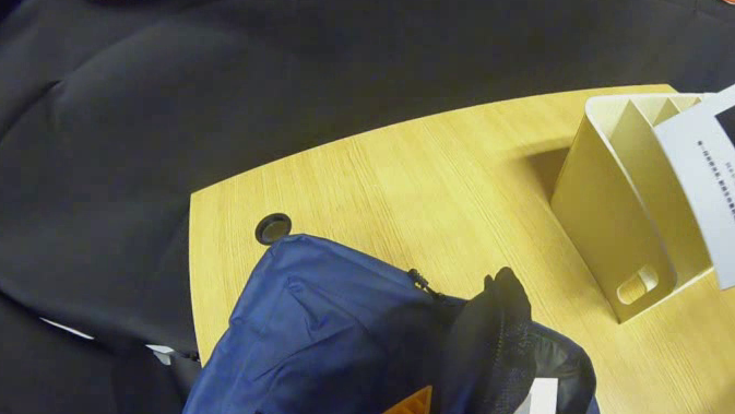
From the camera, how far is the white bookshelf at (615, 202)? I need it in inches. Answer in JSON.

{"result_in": 11.8}

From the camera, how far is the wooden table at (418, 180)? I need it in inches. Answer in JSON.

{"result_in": 20.1}

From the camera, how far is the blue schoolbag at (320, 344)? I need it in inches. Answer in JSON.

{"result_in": 11.4}

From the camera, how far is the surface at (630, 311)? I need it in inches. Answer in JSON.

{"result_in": 11.8}

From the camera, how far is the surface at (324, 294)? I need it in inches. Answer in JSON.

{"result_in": 12.4}

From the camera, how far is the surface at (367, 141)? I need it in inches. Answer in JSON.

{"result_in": 22.7}

